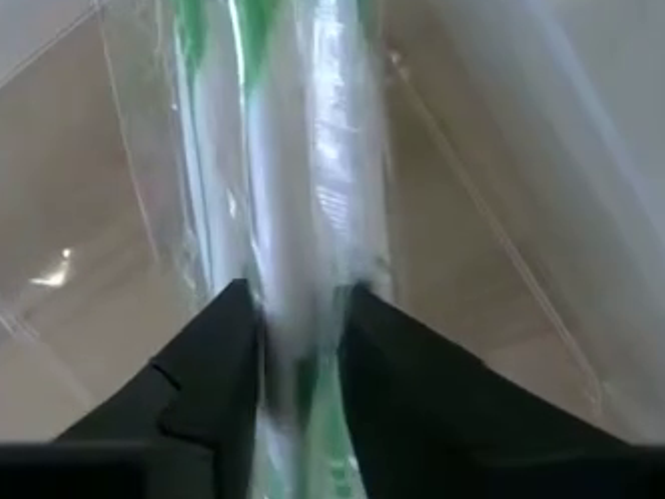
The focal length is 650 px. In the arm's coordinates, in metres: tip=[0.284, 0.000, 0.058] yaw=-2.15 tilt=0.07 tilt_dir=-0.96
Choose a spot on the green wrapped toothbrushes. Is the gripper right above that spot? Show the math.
Green wrapped toothbrushes: pixel (273, 131)
Going straight down, the gripper lands at: (297, 309)
Gap right in the picture ≈ -0.004 m
Gap up in the picture ≈ 0.031 m
Picture right, in the arm's axes = (cos(yaw), sin(yaw)) = (cos(-2.15), sin(-2.15)) = (-0.547, -0.837)
Picture up, in the arm's axes = (-sin(yaw), cos(yaw)) = (0.837, -0.547)
Move = gap right * picture right + gap up * picture up = -0.004 * (-0.547, -0.837) + 0.031 * (0.837, -0.547) = (0.028, -0.014) m
New position = tip + move = (0.284, 0.000) + (0.028, -0.014) = (0.312, -0.014) m
Length of the move = sqrt(0.028^2 + (-0.014)^2) = 0.031 m
Lined up (within 0.02 m)? 0.031 >= 0.02, so no
